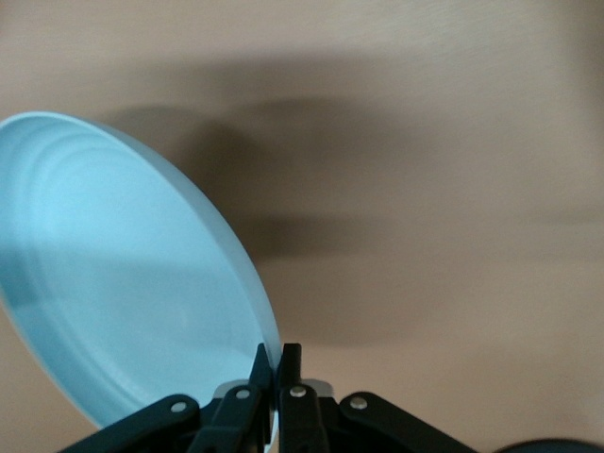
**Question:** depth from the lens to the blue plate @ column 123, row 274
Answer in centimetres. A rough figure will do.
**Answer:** roughly 19cm

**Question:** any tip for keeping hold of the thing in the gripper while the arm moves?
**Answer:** Keep the jaws closed firmly on its rim and move slowly so it doesn't swing or slip.

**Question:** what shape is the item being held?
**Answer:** It's round and shallow, like a dish, with a raised rim.

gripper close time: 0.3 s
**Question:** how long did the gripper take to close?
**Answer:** The gripper took 0.3 s to close.

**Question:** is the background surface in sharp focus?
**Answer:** No, the beige surface looks soft and blurry.

